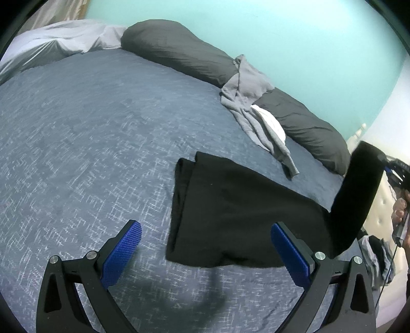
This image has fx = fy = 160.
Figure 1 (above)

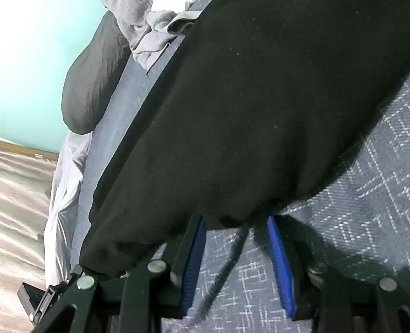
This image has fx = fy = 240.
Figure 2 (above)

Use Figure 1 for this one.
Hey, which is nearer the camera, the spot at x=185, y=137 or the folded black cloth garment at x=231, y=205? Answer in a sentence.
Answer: That's the folded black cloth garment at x=231, y=205.
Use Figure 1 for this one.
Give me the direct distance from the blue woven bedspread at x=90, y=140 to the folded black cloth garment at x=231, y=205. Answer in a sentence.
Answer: They're about 249 mm apart.
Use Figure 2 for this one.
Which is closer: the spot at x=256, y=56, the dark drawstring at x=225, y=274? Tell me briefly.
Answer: The spot at x=256, y=56.
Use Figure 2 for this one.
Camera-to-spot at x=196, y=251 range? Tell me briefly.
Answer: Estimated at 103 mm.
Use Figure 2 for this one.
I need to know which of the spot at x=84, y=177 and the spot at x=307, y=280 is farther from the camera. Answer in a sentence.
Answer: The spot at x=84, y=177 sits farther back.
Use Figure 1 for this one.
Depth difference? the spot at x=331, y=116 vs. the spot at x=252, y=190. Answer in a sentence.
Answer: Depth difference is 633 mm.
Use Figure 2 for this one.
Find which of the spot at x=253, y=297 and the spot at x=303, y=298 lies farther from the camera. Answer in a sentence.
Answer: My answer is the spot at x=253, y=297.
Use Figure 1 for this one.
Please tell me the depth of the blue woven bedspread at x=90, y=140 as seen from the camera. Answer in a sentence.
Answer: I'd estimate 201 mm.
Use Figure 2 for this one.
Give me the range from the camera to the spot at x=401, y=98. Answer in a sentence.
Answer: The spot at x=401, y=98 sits about 77 mm away.
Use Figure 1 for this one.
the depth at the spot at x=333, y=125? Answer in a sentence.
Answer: It's about 959 mm away.
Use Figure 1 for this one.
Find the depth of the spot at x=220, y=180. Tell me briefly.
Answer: Depth: 247 mm.
